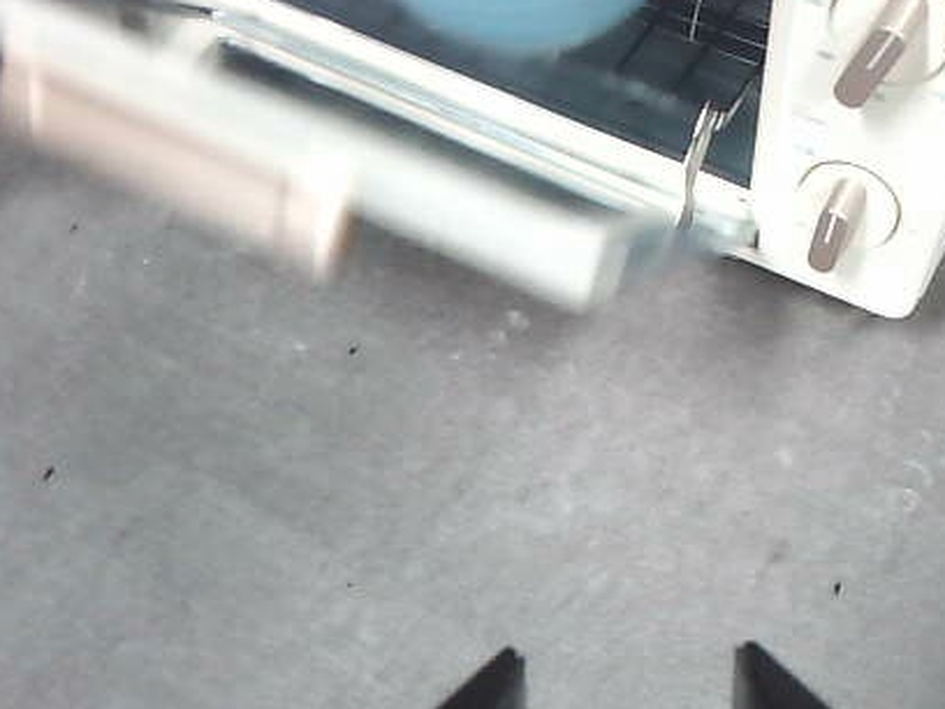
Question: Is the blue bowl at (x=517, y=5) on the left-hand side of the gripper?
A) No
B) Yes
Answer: B) Yes

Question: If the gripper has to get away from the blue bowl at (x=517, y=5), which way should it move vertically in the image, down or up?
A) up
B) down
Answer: B) down

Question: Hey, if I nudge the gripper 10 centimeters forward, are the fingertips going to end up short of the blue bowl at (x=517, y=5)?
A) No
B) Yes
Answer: B) Yes

